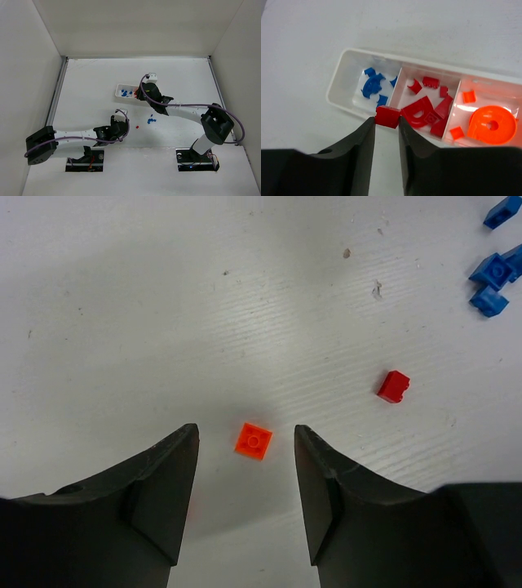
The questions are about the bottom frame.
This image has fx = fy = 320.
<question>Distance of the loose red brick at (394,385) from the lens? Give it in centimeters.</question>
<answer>About 17.4cm from the camera.</answer>
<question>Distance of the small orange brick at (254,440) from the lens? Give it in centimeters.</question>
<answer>About 17.2cm from the camera.</answer>
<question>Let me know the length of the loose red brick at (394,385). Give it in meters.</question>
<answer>My estimate is 0.017m.</answer>
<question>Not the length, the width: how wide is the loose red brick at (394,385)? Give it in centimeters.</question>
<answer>Around 1.2cm across.</answer>
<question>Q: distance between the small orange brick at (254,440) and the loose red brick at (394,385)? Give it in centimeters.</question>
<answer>I'd say 8.2cm.</answer>
